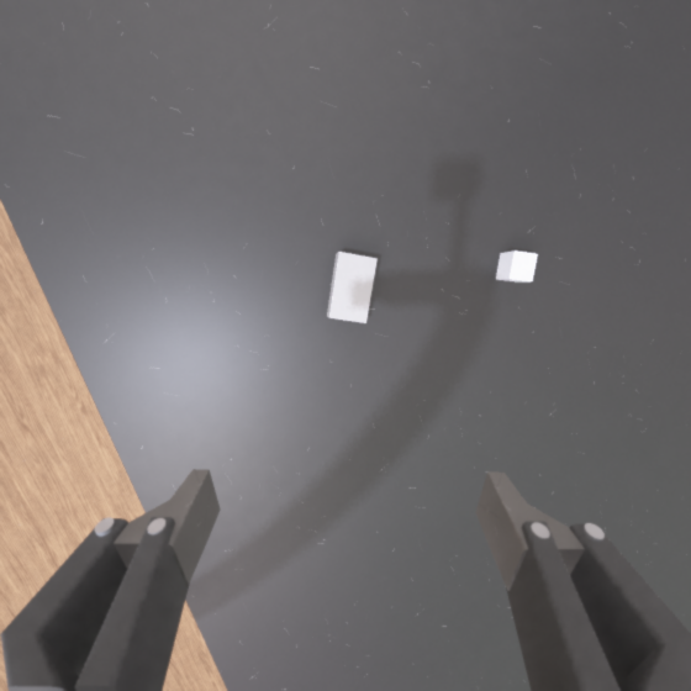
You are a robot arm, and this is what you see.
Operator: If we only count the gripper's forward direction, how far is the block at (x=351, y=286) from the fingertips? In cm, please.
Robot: 29.4 cm
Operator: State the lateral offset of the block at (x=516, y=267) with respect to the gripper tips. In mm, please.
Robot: right: 221 mm
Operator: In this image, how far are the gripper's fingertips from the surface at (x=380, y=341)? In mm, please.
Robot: 325 mm
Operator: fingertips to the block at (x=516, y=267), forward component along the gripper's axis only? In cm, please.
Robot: 33.8 cm
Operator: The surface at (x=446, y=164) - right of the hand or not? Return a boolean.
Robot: true
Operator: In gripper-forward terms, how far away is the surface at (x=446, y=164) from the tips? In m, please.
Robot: 0.386 m
